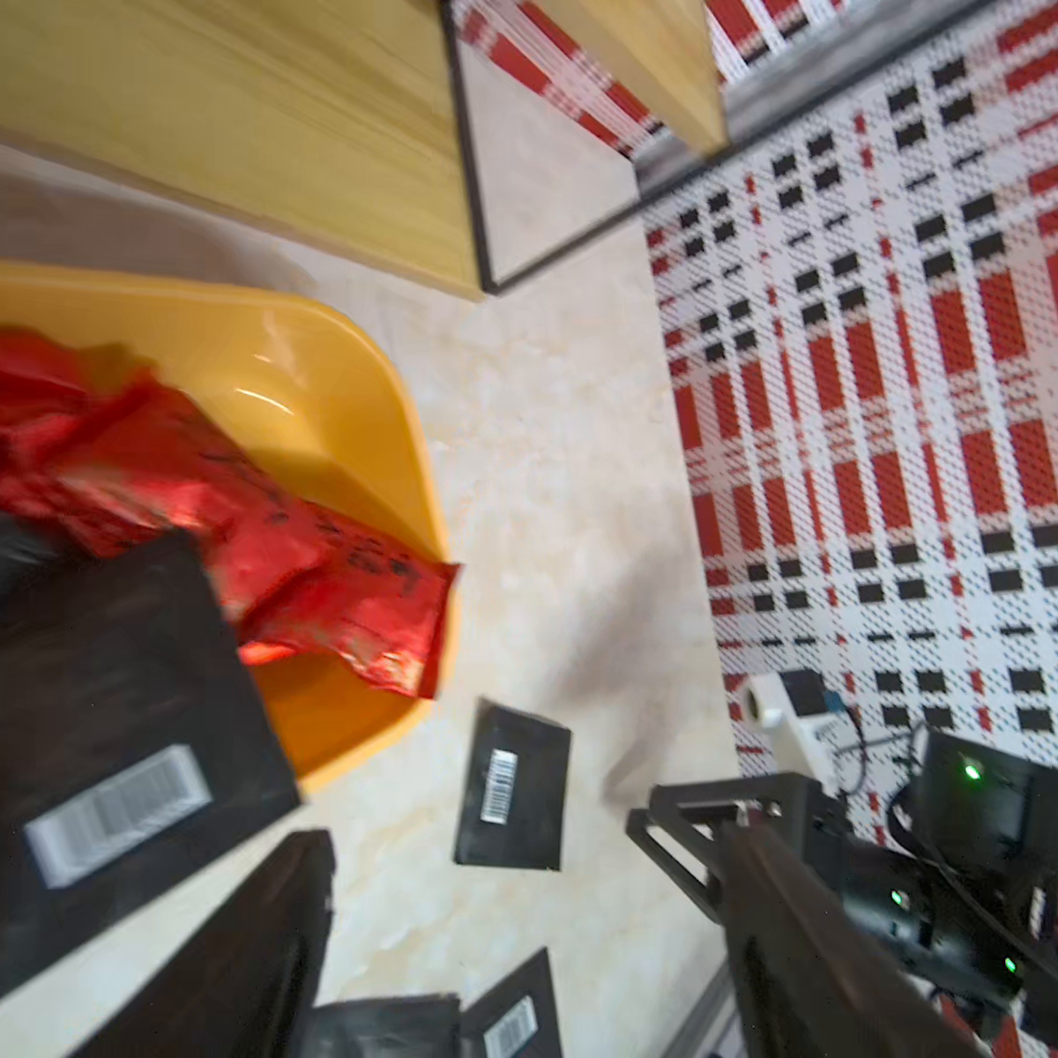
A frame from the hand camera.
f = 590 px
Question: Depth estimate for the black barcode-labelled sachet at [154, 791], please. Round it.
Answer: 17 centimeters

Question: Width across the black barcode-labelled sachet at [154, 791], please. Round it.
Answer: 2 centimeters

